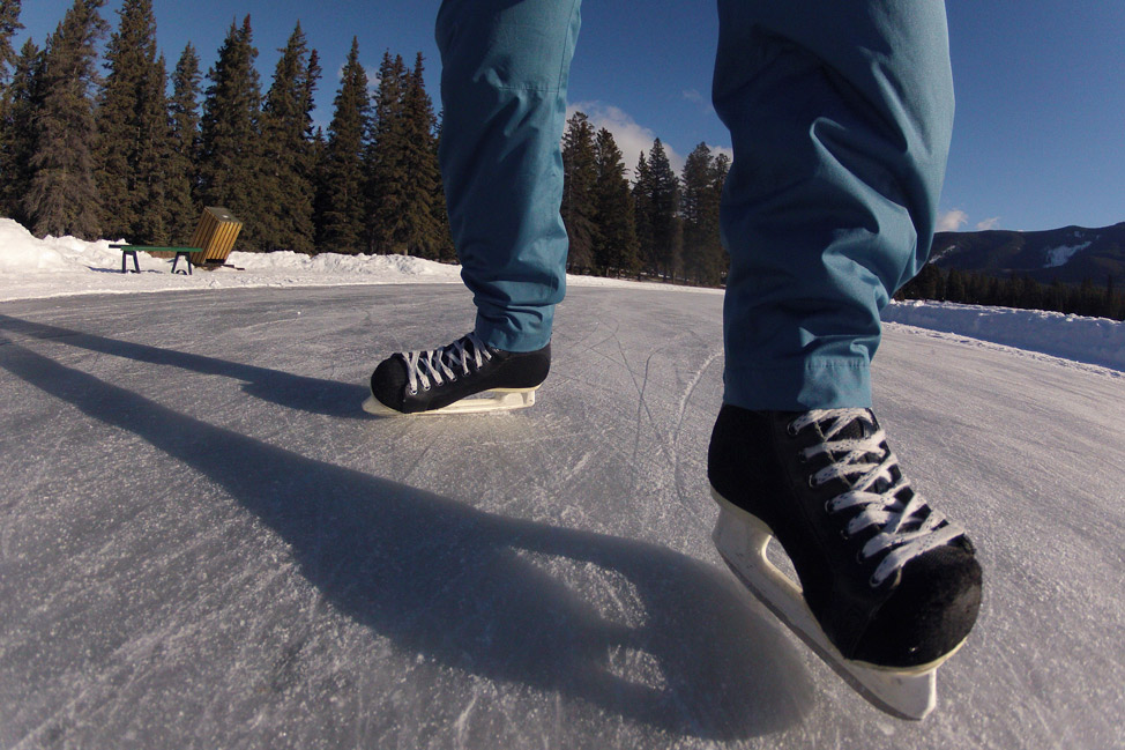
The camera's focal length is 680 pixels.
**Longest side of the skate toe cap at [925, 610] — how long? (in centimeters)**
9.2 cm

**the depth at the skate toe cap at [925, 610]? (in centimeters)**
42.8 cm

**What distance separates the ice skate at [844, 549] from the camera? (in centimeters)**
47.7 cm

